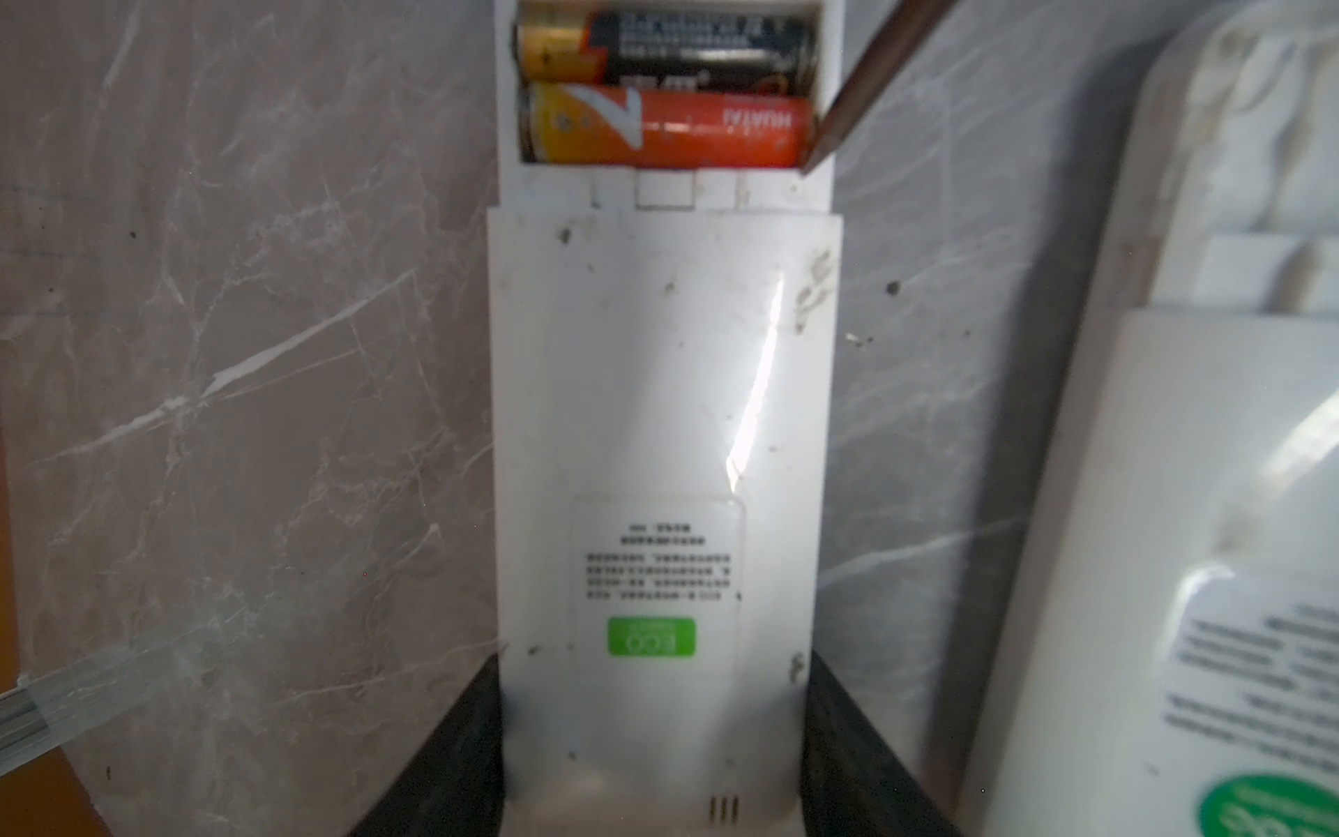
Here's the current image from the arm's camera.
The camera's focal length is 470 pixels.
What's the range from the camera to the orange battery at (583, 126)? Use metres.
~0.069 m
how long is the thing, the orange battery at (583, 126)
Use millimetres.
~43 mm
